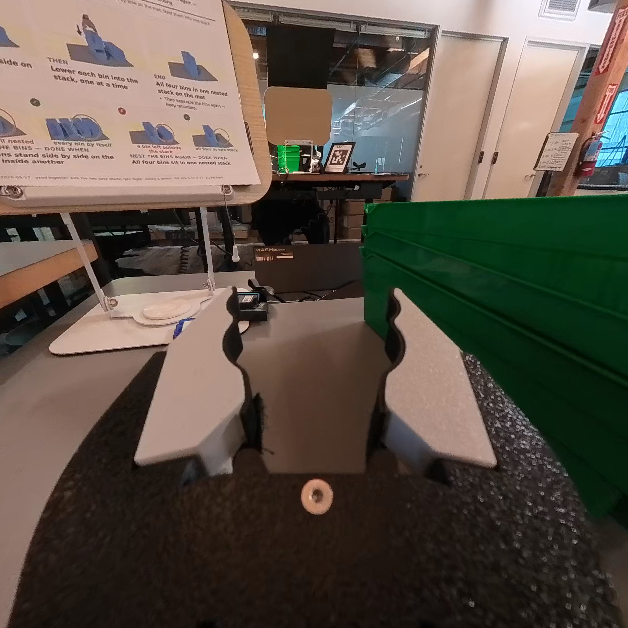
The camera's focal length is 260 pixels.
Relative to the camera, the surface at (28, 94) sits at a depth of 9.6 inches.
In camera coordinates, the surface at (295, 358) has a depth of 11.6 inches.
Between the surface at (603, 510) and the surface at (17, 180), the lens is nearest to the surface at (603, 510).
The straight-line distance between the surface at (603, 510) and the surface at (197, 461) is 7.7 inches.
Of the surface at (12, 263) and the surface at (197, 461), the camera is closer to the surface at (197, 461).
